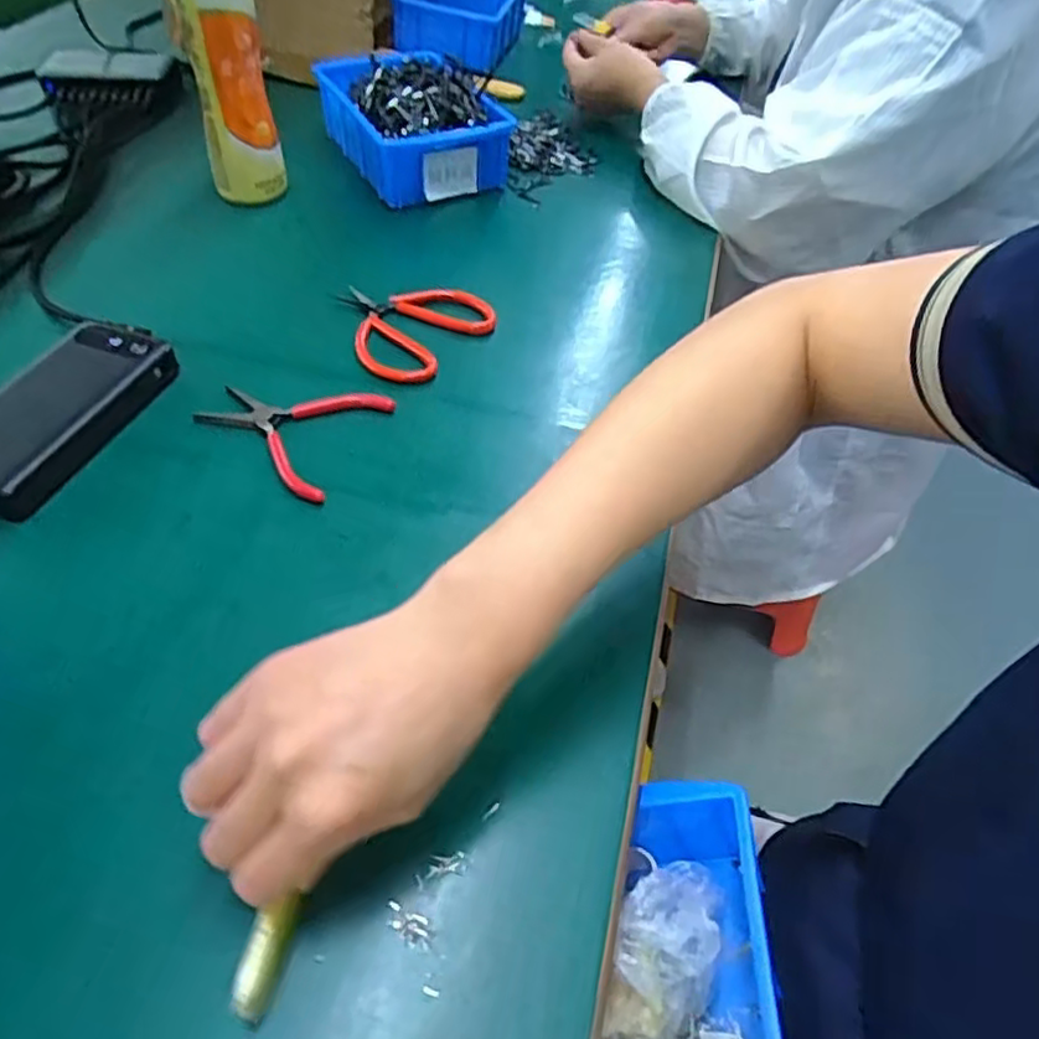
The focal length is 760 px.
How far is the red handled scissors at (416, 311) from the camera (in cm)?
57.1
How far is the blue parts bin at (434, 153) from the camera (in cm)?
73.9
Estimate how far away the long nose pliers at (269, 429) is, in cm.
49.4
